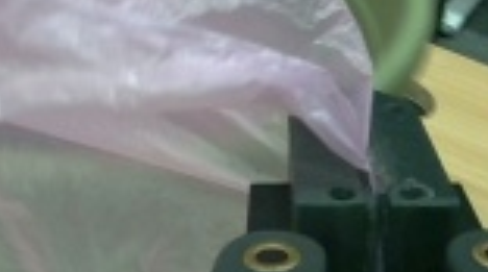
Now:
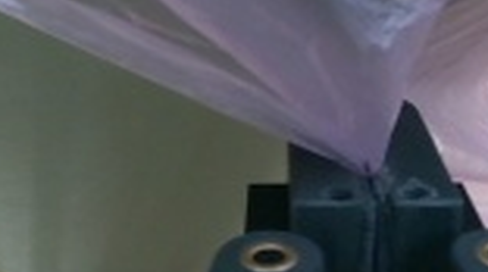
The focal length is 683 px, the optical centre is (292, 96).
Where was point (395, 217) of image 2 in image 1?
on the gripper
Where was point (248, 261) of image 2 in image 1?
on the gripper
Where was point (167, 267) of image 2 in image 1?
out of view
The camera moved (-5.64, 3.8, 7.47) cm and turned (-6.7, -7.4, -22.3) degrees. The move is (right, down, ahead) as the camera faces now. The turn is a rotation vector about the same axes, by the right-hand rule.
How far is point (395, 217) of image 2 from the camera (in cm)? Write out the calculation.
Match in image 1: it moves with the camera, so can't triangulate
Depth ≈ 7.9 cm
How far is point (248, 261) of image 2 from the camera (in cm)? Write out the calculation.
Match in image 1: it moves with the camera, so can't triangulate
Depth ≈ 7.2 cm
